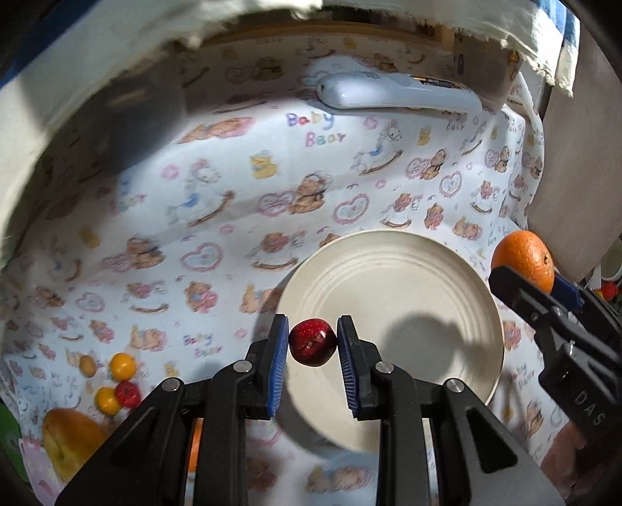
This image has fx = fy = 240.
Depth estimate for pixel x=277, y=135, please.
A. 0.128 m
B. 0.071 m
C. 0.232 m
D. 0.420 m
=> A. 0.128 m
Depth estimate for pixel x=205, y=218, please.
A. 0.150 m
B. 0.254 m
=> A. 0.150 m
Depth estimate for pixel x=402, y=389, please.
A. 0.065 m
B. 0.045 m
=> A. 0.065 m
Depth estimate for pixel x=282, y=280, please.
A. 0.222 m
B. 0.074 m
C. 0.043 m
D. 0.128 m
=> A. 0.222 m
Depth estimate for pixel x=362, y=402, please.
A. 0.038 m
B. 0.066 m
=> B. 0.066 m
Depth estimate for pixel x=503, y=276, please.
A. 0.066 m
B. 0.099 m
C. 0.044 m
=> B. 0.099 m
